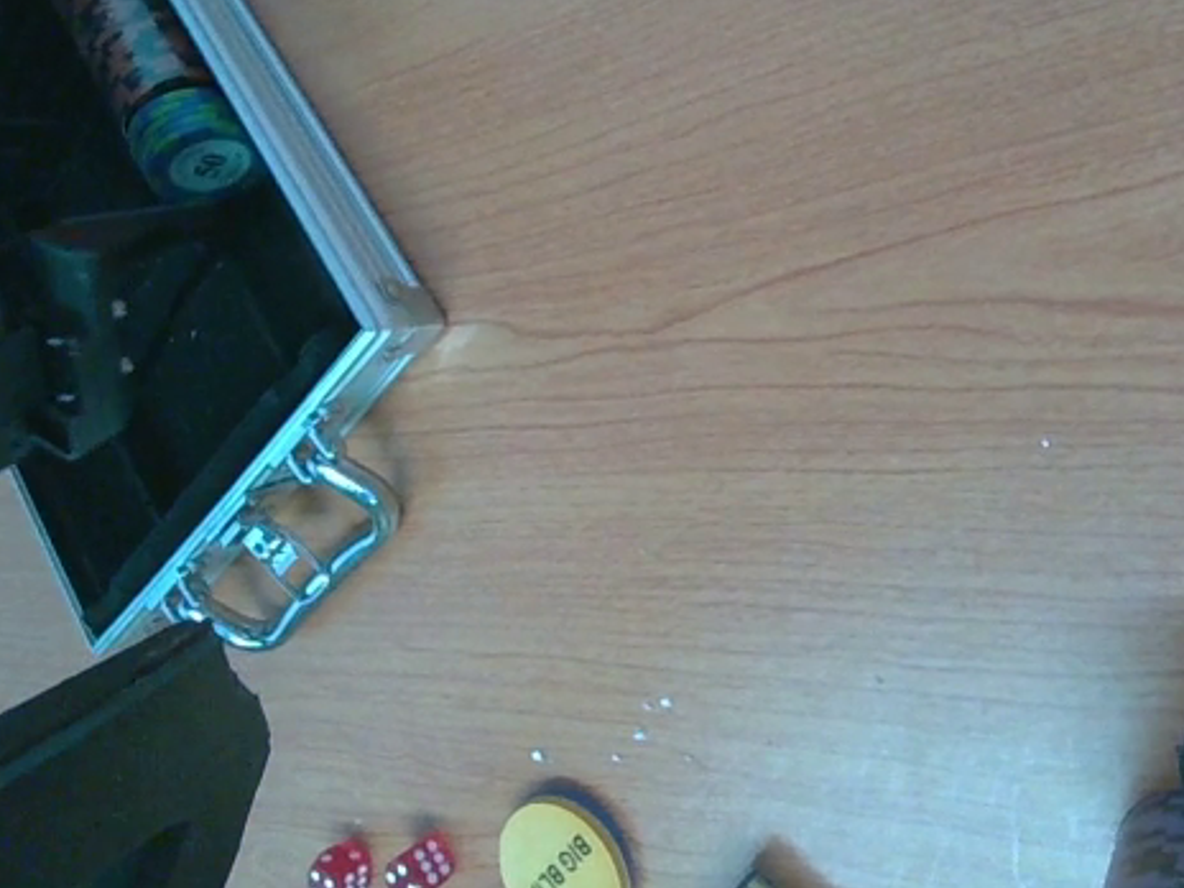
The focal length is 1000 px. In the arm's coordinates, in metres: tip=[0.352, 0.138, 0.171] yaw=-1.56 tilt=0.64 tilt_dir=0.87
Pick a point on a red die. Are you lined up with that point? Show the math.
Red die: pixel (424, 868)
Going straight down, the gripper lands at: (1057, 439)
Error right in the picture ≈ -0.198 m
Error up in the picture ≈ -0.163 m
Picture right, in the arm's axes = (cos(yaw), sin(yaw)) = (cos(-1.56), sin(-1.56)) = (0.011, -1.000)
Picture up, in the arm's axes = (-sin(yaw), cos(yaw)) = (1.000, 0.011)
Move = error right × picture right + error up × picture up = -0.198 × (0.011, -1.000) + (-0.163) × (1.000, 0.011) = (-0.165, 0.196) m
New position = tip + move = (0.352, 0.138) + (-0.165, 0.196) = (0.187, 0.334) m
Distance to move = √((-0.165)² + 0.196²) = 0.256 m
Lined up (within 0.02 m)? 0.256 ≥ 0.02, so no
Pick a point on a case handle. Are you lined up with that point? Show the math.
Case handle: pixel (327, 468)
Going straight down, the gripper lands at: (1057, 439)
Error right in the picture ≈ -0.221 m
Error up in the picture ≈ -0.027 m
Picture right, in the arm's axes = (cos(yaw), sin(yaw)) = (cos(-1.56), sin(-1.56)) = (0.011, -1.000)
Picture up, in the arm's axes = (-sin(yaw), cos(yaw)) = (1.000, 0.011)
Move = error right × picture right + error up × picture up = -0.221 × (0.011, -1.000) + (-0.027) × (1.000, 0.011) = (-0.029, 0.221) m
New position = tip + move = (0.352, 0.138) + (-0.029, 0.221) = (0.323, 0.359) m
Distance to move = √((-0.029)² + 0.221²) = 0.223 m
Lined up (within 0.02 m)? 0.223 ≥ 0.02, so no
